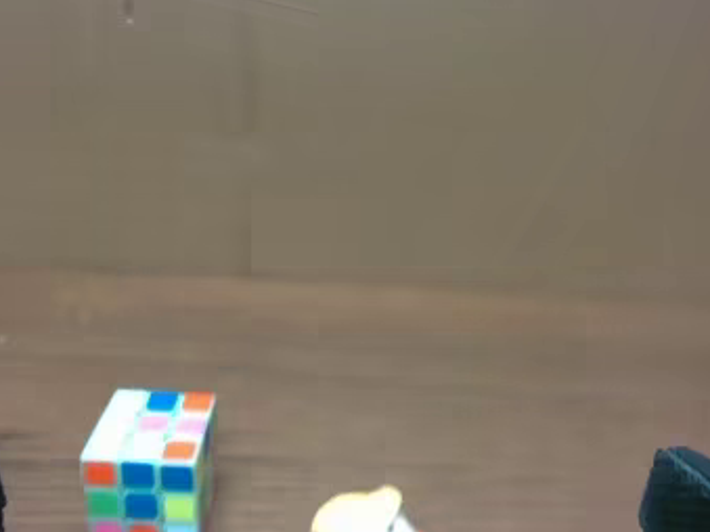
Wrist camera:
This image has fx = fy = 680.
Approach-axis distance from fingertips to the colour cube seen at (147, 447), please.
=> 19.3 cm.
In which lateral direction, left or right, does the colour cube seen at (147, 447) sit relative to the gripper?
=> Left.
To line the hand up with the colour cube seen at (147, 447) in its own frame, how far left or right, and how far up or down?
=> Left: 8.4 cm; down: 16.5 cm.
